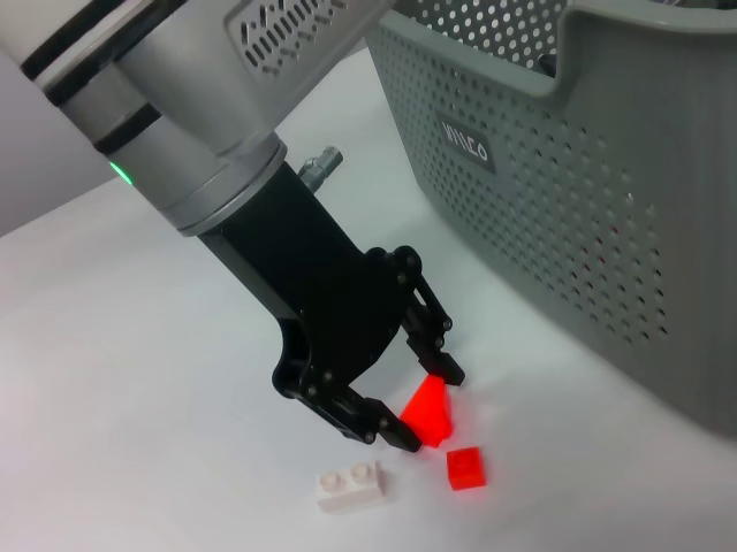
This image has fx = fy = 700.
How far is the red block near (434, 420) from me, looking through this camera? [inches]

13.5 in

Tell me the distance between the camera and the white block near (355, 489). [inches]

13.1 in

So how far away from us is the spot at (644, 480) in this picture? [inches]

11.7 in

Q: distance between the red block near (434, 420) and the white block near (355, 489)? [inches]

2.0 in

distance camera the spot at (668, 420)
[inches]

12.4 in

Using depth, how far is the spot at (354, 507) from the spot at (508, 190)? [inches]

6.6 in

